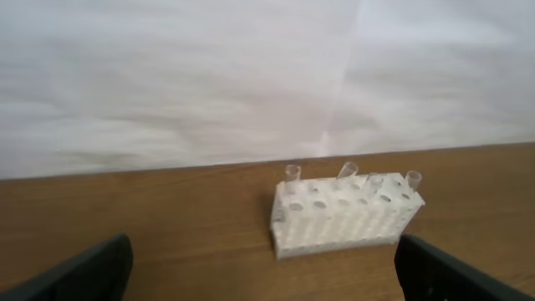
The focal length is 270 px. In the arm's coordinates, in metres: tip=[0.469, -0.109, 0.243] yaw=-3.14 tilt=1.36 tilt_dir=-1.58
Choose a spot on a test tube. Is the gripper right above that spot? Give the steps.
Test tube: pixel (290, 183)
Going straight down, the gripper lands: below the image
Error right in the image ≈ 0.039 m
Error up in the image ≈ 0.189 m
Image right, in the arm's axes = (cos(yaw), sin(yaw)) = (cos(-3.14), sin(-3.14)) = (-1.000, -0.002)
Image up, in the arm's axes = (-sin(yaw), cos(yaw)) = (0.002, -1.000)
Move = error right · image right + error up · image up = 0.039 · (-1.000, -0.002) + 0.189 · (0.002, -1.000) = (-0.039, -0.189) m
Target = tip + move = (0.469, -0.109) + (-0.039, -0.189) = (0.430, -0.298) m
Length of the move = √((-0.039)² + (-0.189)²) = 0.193 m
Lined up (within 0.02 m)? 0.193 ≥ 0.02, so no
